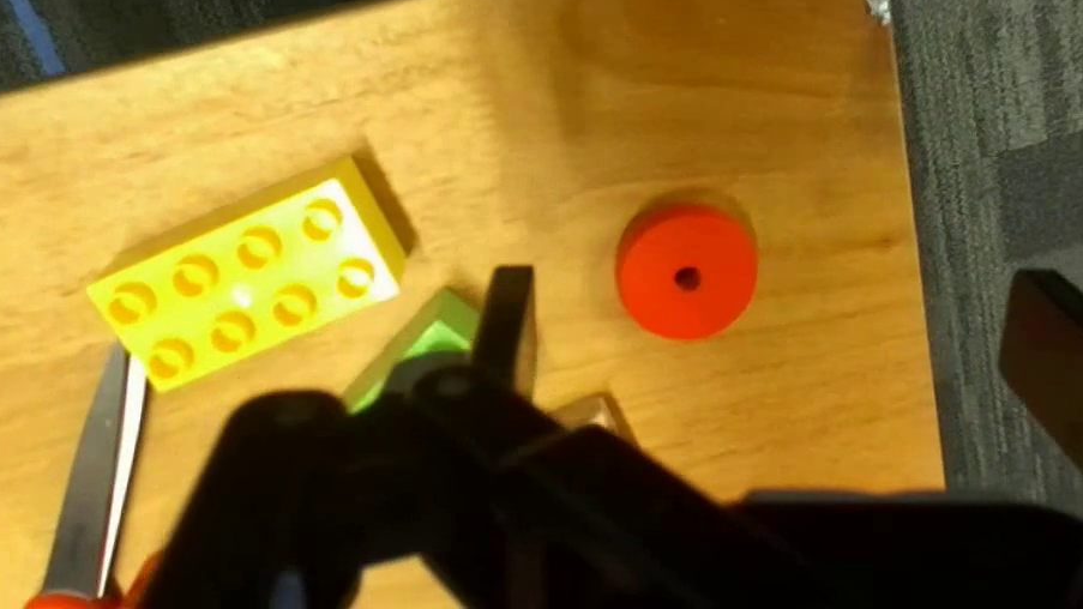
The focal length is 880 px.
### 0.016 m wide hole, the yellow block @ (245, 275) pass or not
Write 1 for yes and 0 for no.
0

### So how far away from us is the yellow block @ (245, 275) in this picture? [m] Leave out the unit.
0.201

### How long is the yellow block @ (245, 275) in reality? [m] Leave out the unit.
0.067

